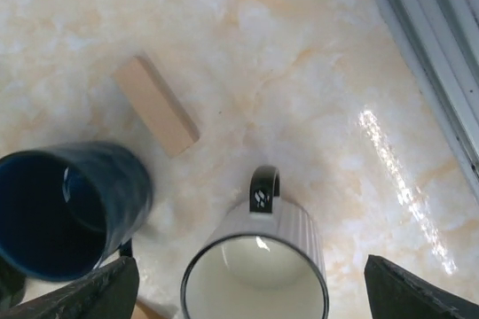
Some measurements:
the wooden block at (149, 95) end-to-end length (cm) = 7.3
